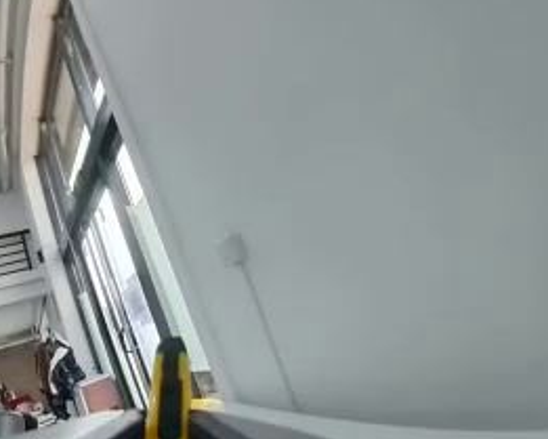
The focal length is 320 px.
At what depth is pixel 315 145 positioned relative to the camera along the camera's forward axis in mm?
783

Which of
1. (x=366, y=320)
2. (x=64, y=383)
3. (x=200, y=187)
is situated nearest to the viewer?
(x=366, y=320)

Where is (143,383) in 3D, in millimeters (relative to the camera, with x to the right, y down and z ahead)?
(-1155, 1567, 2566)

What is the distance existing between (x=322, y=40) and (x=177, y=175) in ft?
2.364

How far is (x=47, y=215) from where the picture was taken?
420.7cm

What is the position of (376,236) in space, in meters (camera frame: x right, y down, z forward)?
(0.224, 0.034, 0.714)

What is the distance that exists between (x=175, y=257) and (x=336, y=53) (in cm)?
93.8

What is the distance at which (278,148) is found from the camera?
0.857 meters

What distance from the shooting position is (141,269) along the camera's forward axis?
2172 millimetres

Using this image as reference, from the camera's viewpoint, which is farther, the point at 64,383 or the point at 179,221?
the point at 64,383

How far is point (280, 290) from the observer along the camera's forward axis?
3.041 feet

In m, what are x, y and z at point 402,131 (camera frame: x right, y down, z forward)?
(0.257, -0.173, 0.646)

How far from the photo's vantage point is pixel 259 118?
0.879m

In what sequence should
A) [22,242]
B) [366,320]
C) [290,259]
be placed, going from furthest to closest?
[22,242] → [290,259] → [366,320]

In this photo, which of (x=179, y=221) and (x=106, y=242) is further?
(x=106, y=242)

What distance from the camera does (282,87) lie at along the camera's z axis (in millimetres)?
810

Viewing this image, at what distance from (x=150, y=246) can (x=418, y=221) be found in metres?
1.931

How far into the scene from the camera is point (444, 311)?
2.055 feet

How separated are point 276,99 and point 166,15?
2.089ft

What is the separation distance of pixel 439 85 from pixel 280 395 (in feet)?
3.109

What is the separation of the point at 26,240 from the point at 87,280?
2.793 metres

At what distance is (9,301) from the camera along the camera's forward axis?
13.335 ft

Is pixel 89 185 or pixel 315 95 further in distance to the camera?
pixel 89 185
